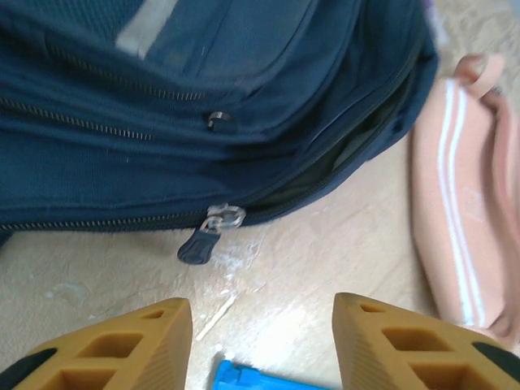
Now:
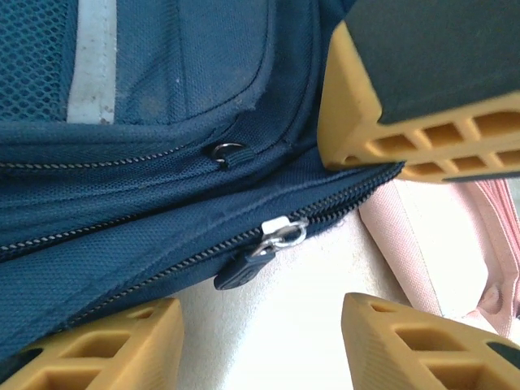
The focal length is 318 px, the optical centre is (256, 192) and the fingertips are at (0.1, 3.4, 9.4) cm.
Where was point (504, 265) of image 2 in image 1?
[516, 302]
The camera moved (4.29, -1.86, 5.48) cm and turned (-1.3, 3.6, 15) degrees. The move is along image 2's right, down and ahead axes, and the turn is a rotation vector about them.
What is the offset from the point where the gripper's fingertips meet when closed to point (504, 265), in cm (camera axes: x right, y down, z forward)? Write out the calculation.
In image 1: (516, 302)
Lens distortion: small
Corrected for the turn = (516, 302) rotated by (1.3, -3.6, -15) degrees = (500, 224)
Shift in y = 224 - 265 = -41 px
Pixels from centre = 224 - 192 = 32 px
Depth = (focal length × move down - pixels from centre × move ahead) / shift = (318 × (-1.86) - 32 × 5.48) / (-41) = (-591.48 - 175.36) / (-41) = -766.84 / (-41) = 18.7 cm
Right of the camera ≈ 14.8 cm
Down from the camera ≈ 4.3 cm
From the fingertips = (right, down, depth) - fingertips = (14.8, 4.3, 18.7) - (0.1, 3.4, 9.4) = (14.7, 0.9, 9.3) cm
Would the fingertips close on that exact spot? no
